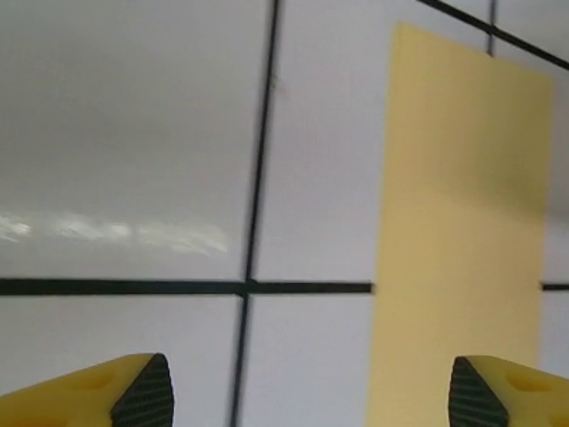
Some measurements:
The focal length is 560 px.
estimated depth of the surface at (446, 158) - 0.20 meters
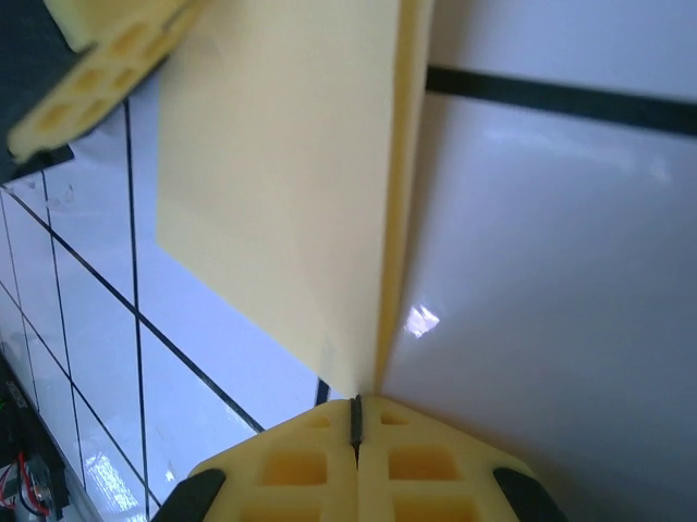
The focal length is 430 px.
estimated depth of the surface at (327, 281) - 0.09 meters
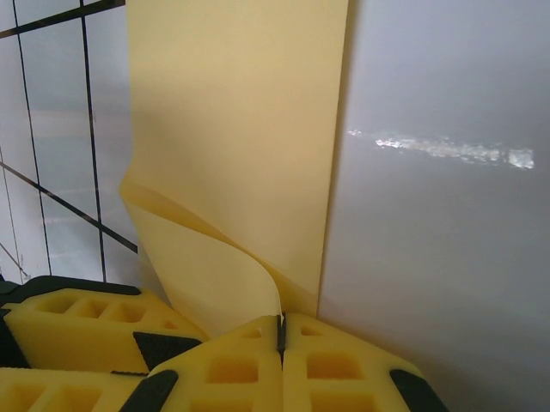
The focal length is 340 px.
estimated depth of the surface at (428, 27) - 0.06 meters
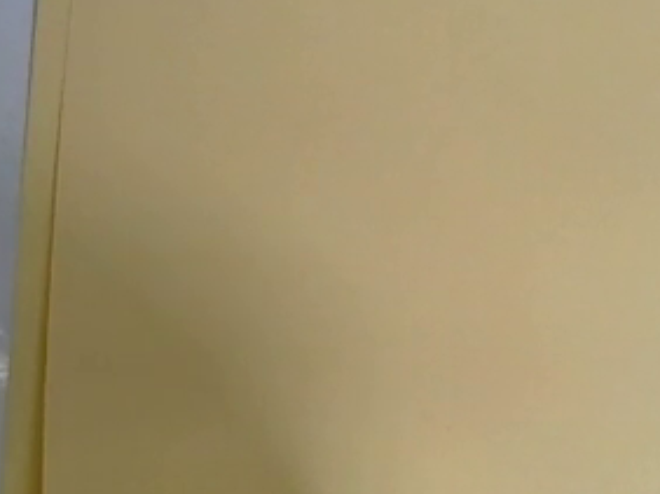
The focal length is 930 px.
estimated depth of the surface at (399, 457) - 0.10 meters
